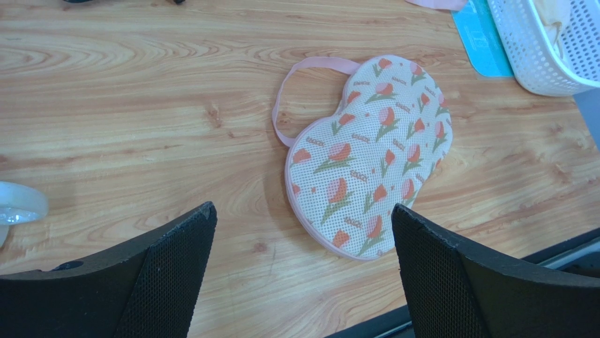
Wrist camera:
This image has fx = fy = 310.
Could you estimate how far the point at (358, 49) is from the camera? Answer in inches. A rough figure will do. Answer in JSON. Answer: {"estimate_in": 19}
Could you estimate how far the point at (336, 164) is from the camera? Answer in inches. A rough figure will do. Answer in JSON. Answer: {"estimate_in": 14}
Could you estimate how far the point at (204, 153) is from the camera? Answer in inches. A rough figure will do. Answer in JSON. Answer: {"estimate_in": 14}
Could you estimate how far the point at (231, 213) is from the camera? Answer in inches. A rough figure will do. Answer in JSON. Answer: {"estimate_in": 14}
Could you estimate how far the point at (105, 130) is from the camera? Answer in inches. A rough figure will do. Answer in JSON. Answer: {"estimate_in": 13}
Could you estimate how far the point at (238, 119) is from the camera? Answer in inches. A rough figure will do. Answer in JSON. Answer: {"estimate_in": 15}
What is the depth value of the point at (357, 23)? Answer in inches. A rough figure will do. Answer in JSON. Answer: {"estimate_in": 20}
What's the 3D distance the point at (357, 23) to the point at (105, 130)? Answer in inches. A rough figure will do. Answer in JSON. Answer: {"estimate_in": 16}
